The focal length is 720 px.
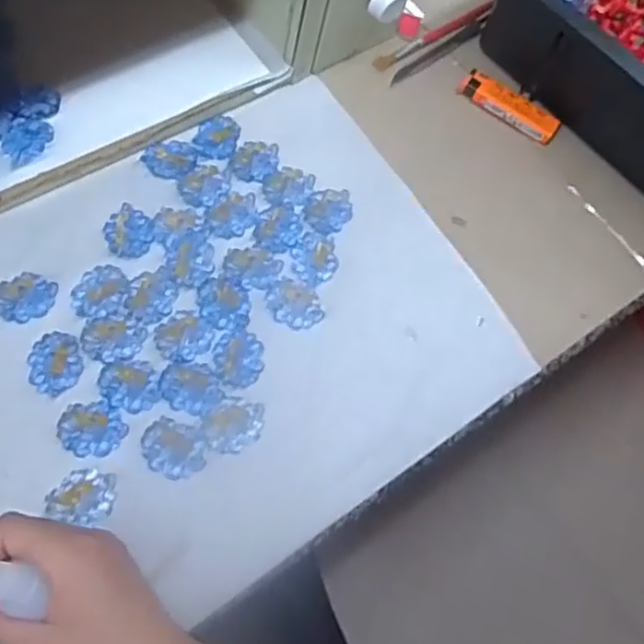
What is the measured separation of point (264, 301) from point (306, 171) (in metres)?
0.11

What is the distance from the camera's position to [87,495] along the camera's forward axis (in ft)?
1.32

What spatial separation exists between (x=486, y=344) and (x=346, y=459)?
12.0 cm

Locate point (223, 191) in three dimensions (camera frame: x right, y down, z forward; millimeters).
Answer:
(-69, -91, 492)

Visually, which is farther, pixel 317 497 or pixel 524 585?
pixel 524 585

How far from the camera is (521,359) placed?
0.48 metres

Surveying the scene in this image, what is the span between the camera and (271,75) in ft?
1.69

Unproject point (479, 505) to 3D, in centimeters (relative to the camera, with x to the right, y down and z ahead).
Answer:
(23.6, 27.4, 114.9)

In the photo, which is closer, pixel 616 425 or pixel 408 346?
pixel 408 346

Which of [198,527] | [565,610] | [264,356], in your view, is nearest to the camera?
[198,527]

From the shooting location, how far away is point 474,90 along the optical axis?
55.7 cm

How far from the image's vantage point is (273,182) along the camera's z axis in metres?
0.50

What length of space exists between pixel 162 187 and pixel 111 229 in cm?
4.7

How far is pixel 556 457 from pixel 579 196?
667 millimetres

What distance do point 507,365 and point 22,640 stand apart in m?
0.31

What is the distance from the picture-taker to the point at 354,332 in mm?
471

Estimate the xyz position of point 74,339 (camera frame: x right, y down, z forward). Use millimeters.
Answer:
(-151, 10, 432)

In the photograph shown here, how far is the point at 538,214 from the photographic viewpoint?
21.63 inches

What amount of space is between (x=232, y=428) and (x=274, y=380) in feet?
0.13

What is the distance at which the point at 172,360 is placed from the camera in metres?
0.44

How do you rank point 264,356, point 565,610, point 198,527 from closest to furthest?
point 198,527 → point 264,356 → point 565,610

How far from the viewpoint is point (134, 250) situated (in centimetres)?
46.2
